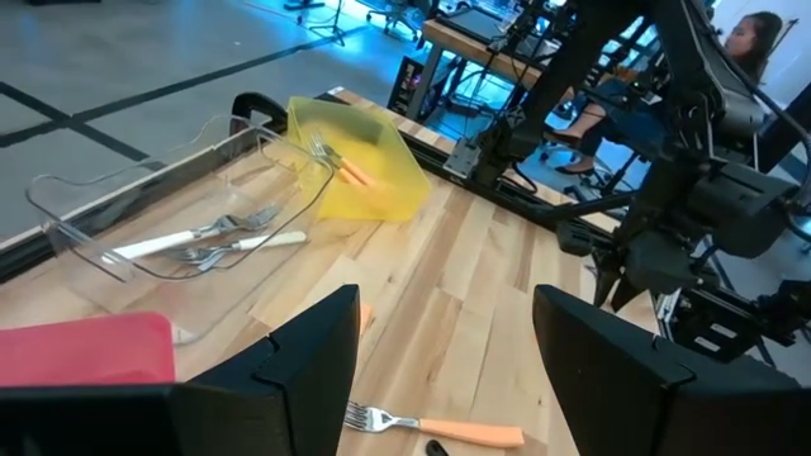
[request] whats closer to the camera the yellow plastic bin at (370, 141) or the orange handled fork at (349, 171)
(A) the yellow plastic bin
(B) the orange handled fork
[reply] B
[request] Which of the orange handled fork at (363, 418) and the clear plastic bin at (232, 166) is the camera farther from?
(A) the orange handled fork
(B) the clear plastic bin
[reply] B
